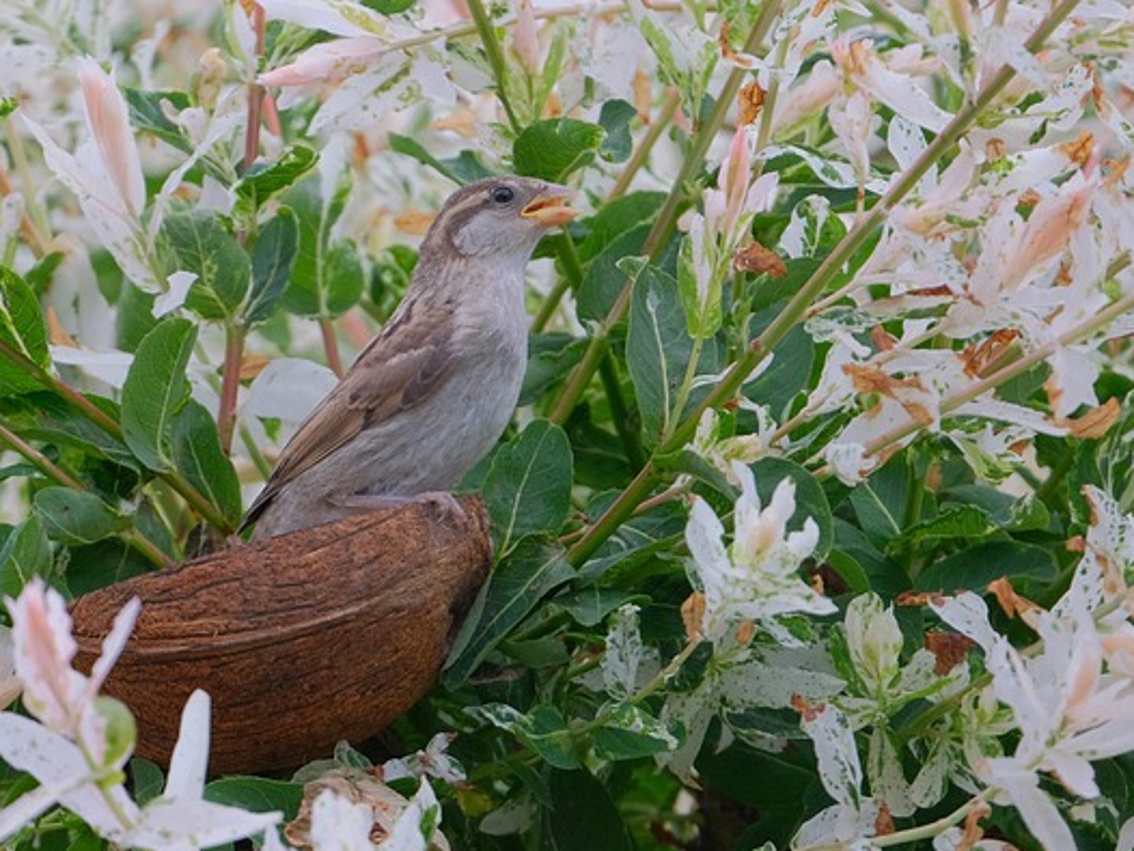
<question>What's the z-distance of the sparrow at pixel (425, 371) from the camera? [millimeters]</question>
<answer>roughly 839 mm</answer>
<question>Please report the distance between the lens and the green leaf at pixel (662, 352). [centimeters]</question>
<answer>roughly 68.1 cm</answer>
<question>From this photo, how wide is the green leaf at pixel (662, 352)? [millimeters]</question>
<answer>roughly 21 mm</answer>
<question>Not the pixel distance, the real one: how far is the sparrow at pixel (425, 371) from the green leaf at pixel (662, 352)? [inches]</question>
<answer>roughly 6.6 in</answer>
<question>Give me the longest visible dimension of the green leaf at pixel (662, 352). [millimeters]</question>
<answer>roughly 39 mm</answer>
